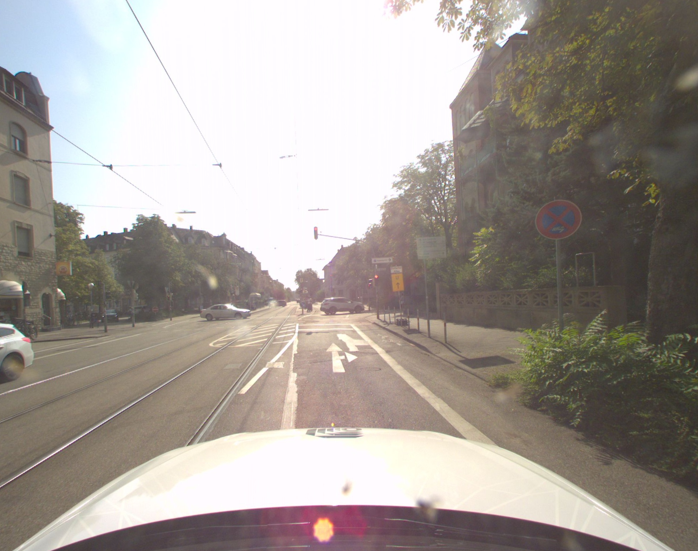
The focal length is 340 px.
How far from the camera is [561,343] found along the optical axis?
15.6ft

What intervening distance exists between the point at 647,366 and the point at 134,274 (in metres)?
46.3

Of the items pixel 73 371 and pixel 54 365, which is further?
pixel 54 365

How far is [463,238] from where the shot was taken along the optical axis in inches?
966

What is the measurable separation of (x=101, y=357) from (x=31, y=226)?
19.4m

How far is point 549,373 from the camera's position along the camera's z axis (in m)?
4.72

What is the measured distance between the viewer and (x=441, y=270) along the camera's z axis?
67.2 ft

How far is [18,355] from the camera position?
761cm

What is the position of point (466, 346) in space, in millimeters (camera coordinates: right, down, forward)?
(3288, 1975, 9671)

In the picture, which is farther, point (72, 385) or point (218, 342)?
point (218, 342)

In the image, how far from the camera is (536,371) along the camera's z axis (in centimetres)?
494

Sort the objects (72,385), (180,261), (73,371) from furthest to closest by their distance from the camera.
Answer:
1. (180,261)
2. (73,371)
3. (72,385)

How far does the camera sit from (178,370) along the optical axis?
758 centimetres

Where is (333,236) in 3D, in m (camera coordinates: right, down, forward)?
(-1.18, -2.65, 24.15)

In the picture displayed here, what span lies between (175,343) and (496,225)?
12541 millimetres

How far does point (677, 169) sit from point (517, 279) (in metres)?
9.60

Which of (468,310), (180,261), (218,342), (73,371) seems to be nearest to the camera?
(73,371)

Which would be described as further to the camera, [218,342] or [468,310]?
[468,310]

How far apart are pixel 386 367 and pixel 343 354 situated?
209 cm

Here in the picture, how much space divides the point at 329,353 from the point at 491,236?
6.22m

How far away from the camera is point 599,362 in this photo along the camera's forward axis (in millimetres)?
3985

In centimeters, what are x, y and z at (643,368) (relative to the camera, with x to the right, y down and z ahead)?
(317, 100, 381)

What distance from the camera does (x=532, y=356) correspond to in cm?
500
